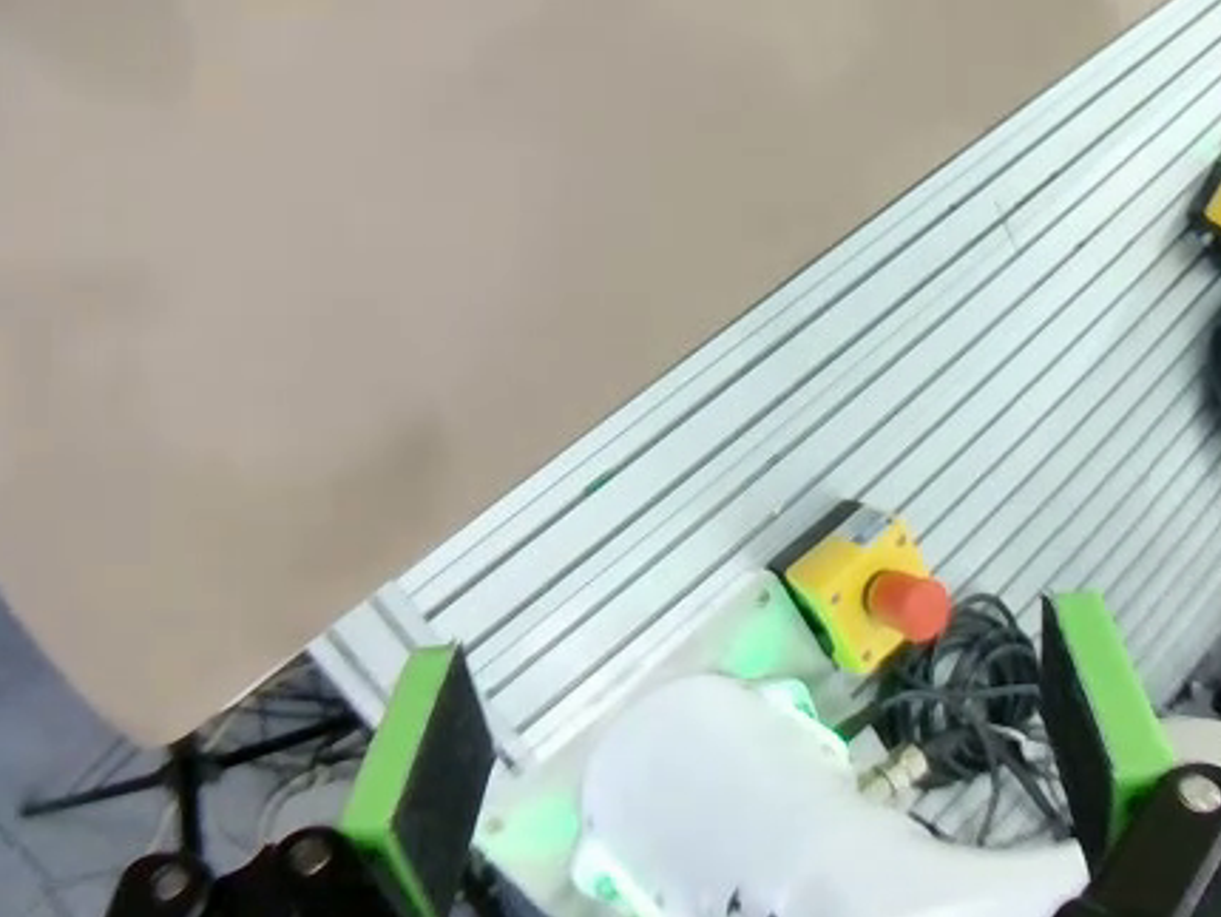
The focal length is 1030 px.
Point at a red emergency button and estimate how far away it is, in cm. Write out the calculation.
Pixel: (907, 606)
Edge pixels: (868, 599), (949, 614)
Size in the image = √((949 - 868)² + (614 - 599)²) = 82 px
Real size ≈ 4.9 cm
Depth = focal length × real size / size in the image = 1030 × 4.9 / 82 = 61.5 cm
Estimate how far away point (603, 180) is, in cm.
41.4
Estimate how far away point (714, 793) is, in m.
0.505
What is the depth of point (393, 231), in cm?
37.1
